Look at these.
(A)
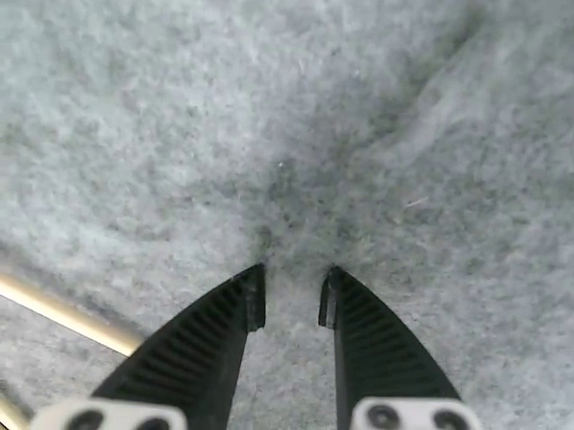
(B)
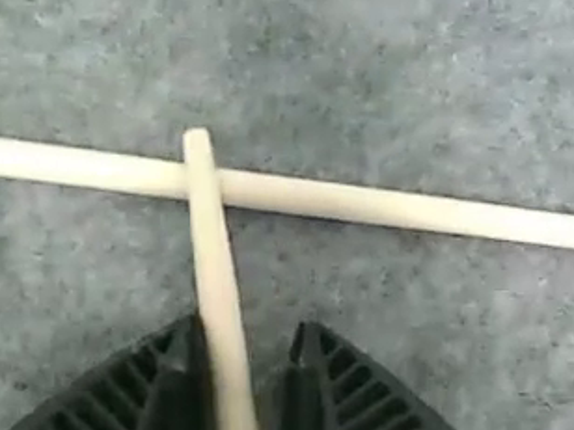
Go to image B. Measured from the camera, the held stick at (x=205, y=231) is 12.5 cm away.
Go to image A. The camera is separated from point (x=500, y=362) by 13.3 cm.
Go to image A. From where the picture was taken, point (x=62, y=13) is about 8.8 cm away.
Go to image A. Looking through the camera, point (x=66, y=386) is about 14.5 cm away.
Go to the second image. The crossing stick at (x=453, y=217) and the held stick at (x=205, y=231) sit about 4.2 cm from each other.
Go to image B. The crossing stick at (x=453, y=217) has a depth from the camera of 13.8 cm.
